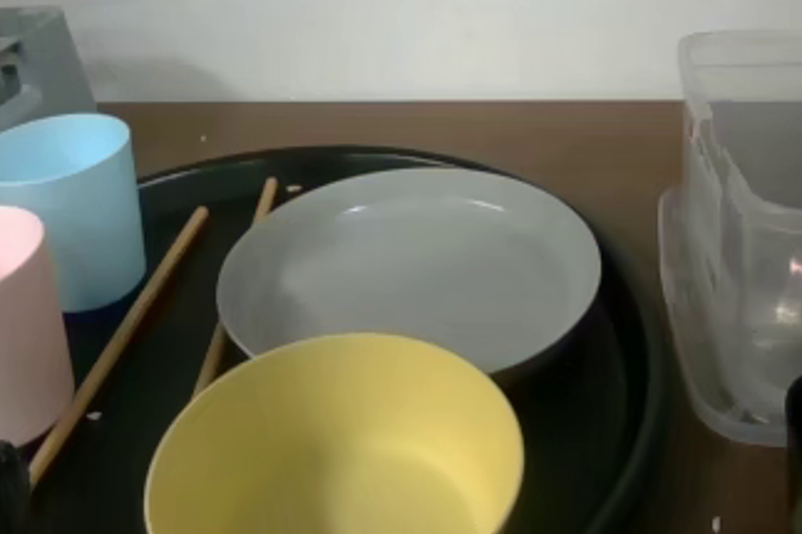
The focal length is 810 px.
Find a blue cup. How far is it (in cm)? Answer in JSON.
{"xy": [85, 177], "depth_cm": 36.9}
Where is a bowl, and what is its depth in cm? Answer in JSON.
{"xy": [341, 463], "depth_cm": 30.5}
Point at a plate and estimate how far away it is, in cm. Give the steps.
Location: (445, 257)
Edge pixels: (229, 253), (598, 280)
Span in the image = √((598 - 229)² + (280 - 253)²) = 370 px
Actual span ≈ 18.6 cm
Distance = focal length × actual span / span in the image = 810 × 18.6 / 370 = 40.7 cm
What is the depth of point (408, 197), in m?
0.468
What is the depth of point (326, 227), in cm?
45.3
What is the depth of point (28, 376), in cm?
32.1
